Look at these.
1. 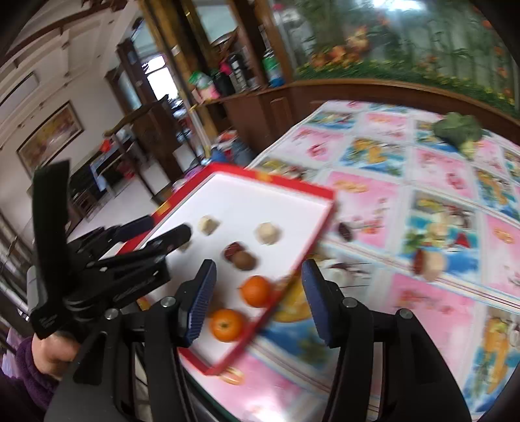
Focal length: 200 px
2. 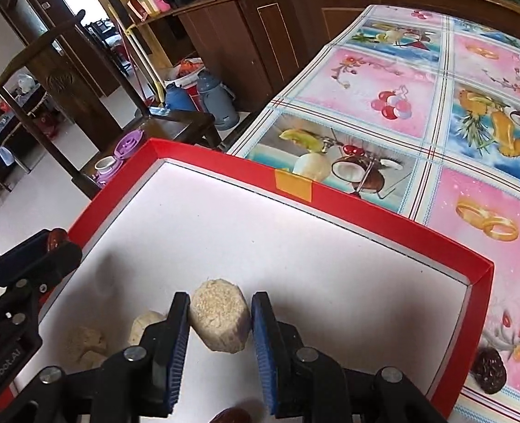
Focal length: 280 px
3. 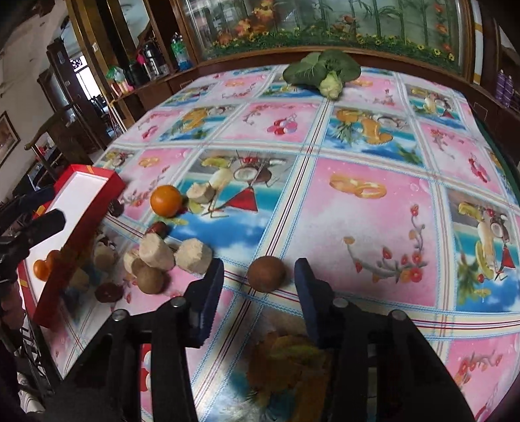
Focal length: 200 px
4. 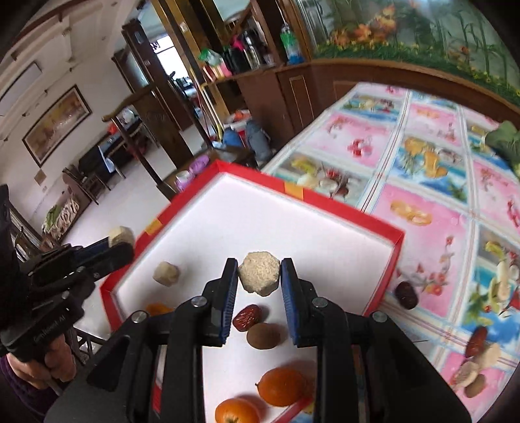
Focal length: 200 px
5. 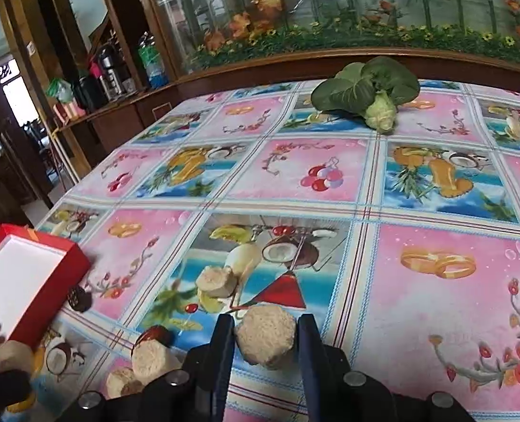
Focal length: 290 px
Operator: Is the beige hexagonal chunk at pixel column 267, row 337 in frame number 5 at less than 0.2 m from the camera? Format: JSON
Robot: {"result": true}
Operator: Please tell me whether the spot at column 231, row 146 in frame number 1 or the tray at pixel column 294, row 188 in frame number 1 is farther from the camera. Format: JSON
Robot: {"result": "spot at column 231, row 146 in frame number 1"}
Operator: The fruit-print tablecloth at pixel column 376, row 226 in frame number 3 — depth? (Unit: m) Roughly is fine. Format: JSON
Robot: {"result_m": 0.14}
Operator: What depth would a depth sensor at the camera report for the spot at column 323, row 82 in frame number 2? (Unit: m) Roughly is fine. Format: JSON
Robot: {"result_m": 0.26}
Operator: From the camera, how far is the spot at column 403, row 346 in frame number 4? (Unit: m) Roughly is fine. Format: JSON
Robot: {"result_m": 0.05}
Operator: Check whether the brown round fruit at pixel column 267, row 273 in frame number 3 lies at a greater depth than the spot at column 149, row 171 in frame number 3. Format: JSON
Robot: {"result": false}
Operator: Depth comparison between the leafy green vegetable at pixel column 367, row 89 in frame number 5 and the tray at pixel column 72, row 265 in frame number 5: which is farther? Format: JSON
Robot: {"result": "leafy green vegetable"}
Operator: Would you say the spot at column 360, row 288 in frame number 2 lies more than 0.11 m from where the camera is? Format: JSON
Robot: {"result": true}
